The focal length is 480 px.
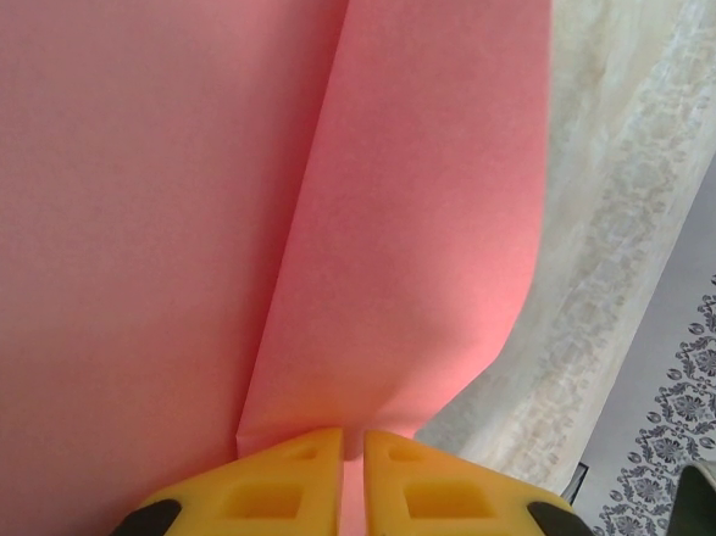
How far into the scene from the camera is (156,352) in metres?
0.07

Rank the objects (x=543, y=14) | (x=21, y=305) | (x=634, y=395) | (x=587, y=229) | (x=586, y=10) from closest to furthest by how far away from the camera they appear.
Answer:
(x=21, y=305), (x=543, y=14), (x=586, y=10), (x=587, y=229), (x=634, y=395)

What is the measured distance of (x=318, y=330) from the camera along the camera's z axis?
0.274 ft

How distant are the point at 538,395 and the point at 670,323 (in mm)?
400

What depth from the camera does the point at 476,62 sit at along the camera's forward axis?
8.1cm

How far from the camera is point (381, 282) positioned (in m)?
0.09

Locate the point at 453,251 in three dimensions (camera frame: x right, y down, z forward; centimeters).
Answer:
(1.8, -0.3, 9.0)

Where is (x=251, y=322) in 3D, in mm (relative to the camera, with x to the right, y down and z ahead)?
(-18, 9, 79)

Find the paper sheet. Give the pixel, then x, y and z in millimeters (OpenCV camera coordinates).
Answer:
(395, 224), at (7, -7, 84)

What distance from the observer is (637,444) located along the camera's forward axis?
0.59 metres

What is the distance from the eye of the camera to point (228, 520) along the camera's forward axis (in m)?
0.06

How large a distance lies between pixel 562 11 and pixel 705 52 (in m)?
0.20

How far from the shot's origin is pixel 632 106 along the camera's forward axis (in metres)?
0.20

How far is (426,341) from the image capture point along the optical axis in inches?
3.63

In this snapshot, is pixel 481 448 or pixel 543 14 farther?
pixel 481 448

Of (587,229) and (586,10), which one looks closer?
(586,10)

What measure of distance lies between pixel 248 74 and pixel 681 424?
2.205 feet

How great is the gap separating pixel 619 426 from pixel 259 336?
0.65 m
